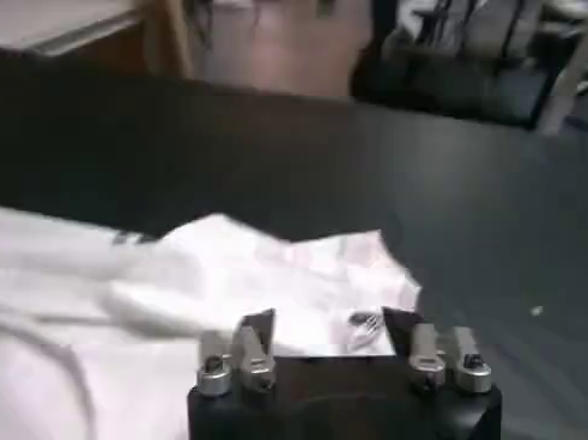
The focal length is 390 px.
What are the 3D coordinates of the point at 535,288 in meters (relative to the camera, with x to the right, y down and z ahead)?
(0.205, 0.058, 0.318)

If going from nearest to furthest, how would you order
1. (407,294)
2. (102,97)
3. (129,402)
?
1. (129,402)
2. (407,294)
3. (102,97)

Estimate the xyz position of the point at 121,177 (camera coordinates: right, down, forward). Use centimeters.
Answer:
(-19.6, -4.8, 45.4)

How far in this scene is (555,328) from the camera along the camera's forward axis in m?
0.29

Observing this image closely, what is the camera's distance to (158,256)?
1.044ft

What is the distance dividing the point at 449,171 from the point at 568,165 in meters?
0.16

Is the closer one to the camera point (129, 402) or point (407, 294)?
point (129, 402)

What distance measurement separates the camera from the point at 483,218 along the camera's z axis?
0.39 metres

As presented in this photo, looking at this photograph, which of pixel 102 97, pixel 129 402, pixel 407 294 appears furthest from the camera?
pixel 102 97

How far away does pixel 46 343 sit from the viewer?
0.27m

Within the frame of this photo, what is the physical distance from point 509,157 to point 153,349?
18.14 inches

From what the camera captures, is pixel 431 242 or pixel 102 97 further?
pixel 102 97

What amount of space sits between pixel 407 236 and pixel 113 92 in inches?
21.28

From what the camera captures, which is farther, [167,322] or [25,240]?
[25,240]

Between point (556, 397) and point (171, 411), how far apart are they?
247 mm

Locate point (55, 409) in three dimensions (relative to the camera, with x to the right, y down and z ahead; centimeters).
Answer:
(-14.5, 11.6, 24.1)

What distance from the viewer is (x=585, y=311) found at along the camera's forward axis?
299mm

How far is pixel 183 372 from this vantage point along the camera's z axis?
254mm

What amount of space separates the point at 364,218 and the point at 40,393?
294 millimetres

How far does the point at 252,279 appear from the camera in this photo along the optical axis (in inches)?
11.90

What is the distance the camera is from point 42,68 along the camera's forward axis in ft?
2.42

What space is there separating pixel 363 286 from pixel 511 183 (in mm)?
257

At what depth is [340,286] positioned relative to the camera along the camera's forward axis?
11.88 inches
